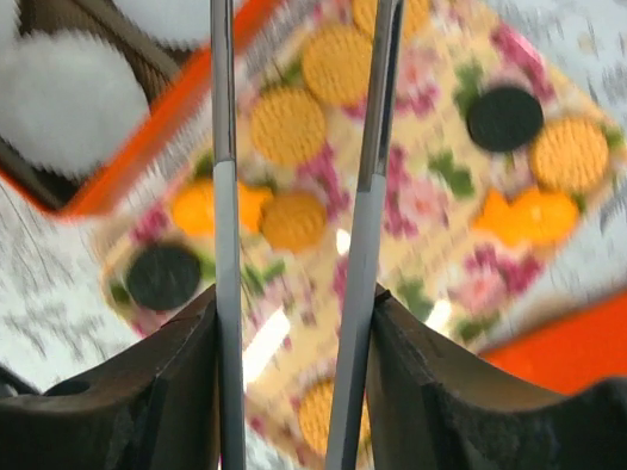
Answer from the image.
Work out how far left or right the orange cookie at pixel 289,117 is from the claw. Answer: left: 6 mm
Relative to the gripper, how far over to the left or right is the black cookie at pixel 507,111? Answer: right: 130 mm
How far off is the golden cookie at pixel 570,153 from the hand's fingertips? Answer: 250 mm
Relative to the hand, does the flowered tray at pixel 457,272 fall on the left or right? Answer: right
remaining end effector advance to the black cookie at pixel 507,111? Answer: 181 mm
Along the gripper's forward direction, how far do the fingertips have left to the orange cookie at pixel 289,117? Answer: 181 mm
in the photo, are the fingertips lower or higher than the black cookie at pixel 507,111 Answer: lower
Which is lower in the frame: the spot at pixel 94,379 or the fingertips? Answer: the spot at pixel 94,379
